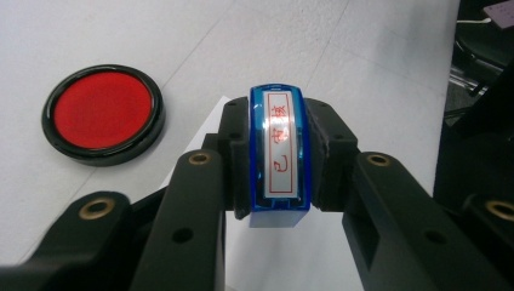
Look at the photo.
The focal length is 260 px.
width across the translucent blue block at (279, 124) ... 2.0 centimetres
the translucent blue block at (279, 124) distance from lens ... 8.4 centimetres
